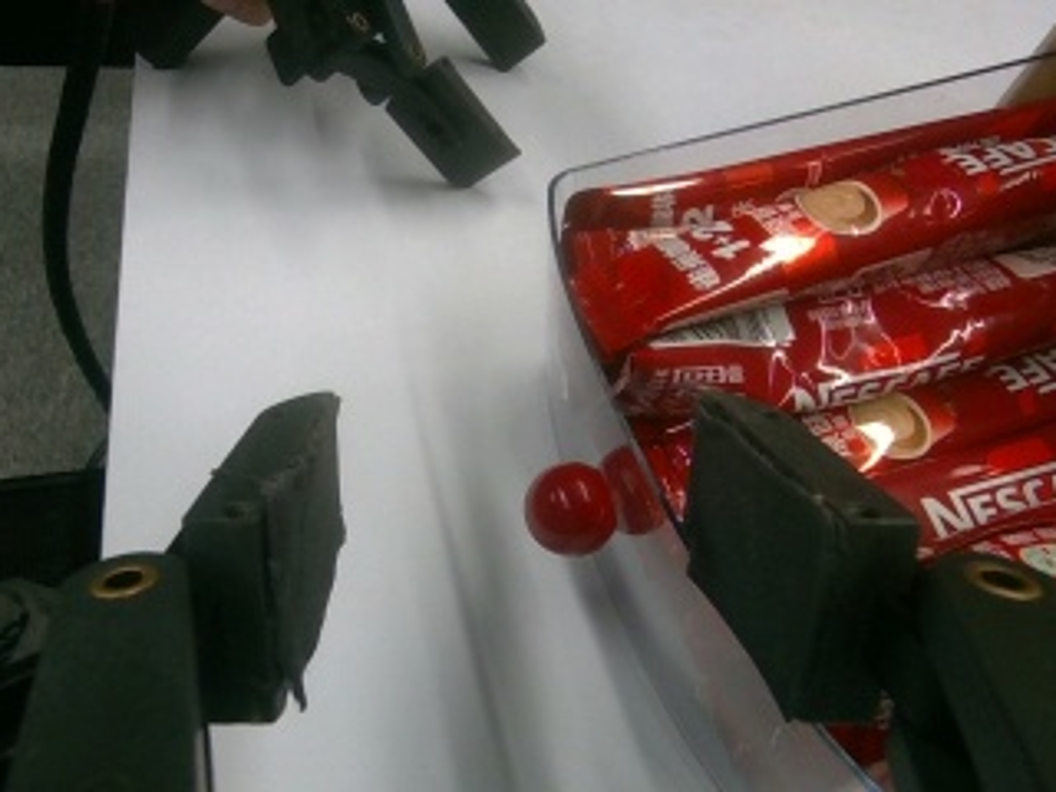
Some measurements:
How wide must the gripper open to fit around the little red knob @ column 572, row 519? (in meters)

0.016 m

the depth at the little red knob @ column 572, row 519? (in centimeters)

12.2 cm

